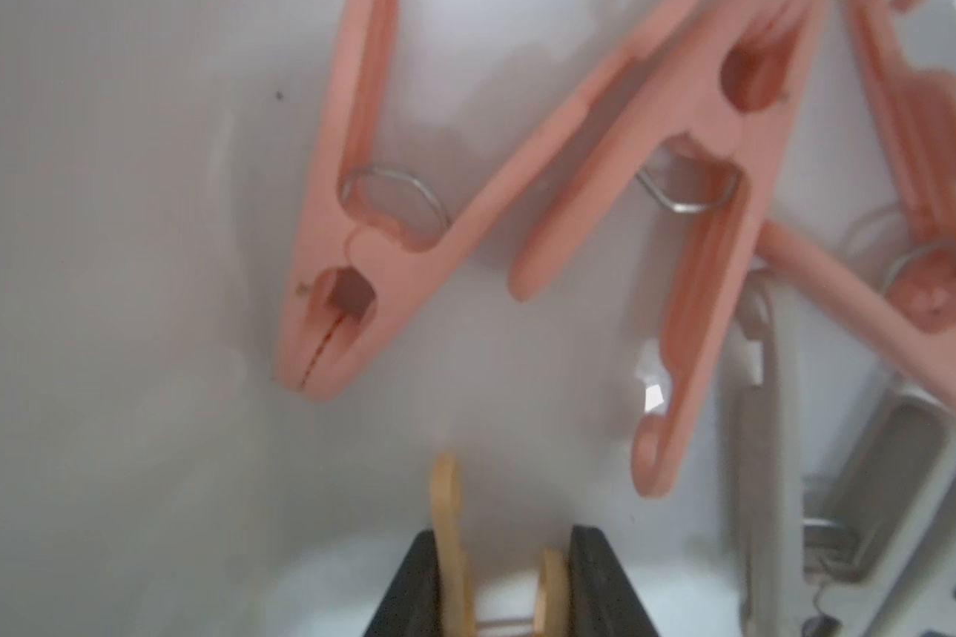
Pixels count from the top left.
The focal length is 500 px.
| tool tip to the tan pin at (x=454, y=574) | 1.3 cm |
